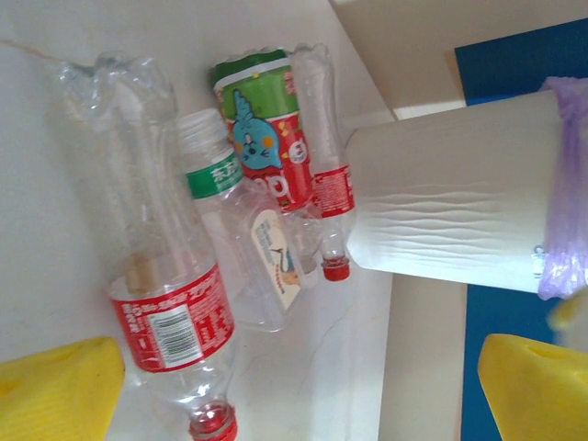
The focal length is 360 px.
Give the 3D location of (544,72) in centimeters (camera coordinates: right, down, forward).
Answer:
(38.6, -22.8, 55.2)

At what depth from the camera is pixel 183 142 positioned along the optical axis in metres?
0.22

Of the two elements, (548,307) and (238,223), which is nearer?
(238,223)

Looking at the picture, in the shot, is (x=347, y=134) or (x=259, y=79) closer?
(x=259, y=79)

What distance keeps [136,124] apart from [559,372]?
7.14 inches

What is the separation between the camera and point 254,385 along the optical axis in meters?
0.33

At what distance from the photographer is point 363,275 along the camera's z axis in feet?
1.85

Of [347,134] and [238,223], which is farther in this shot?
[347,134]

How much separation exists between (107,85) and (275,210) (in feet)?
0.43

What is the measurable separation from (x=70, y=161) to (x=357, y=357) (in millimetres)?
478

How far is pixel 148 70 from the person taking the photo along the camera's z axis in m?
0.18

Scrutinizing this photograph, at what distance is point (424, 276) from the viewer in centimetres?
48.6

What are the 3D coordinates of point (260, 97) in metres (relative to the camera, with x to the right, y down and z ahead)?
(-0.024, -0.087, 0.258)

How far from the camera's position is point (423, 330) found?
714mm

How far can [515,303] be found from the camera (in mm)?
653

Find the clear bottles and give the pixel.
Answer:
(170, 317)

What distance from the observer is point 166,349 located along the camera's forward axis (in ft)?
0.62

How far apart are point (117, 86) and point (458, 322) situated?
2.314 feet
